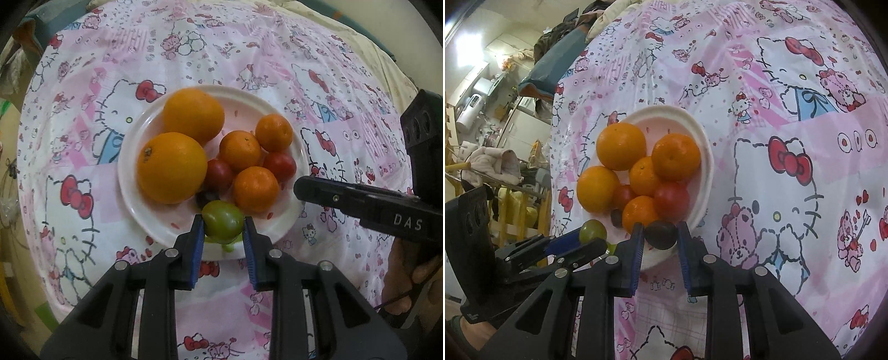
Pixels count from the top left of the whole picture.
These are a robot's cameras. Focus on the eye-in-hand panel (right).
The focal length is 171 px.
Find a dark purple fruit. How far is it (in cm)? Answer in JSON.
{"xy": [660, 234], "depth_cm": 12.2}
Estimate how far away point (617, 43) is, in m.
0.36
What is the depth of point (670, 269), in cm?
15.1
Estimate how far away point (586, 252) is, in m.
0.14
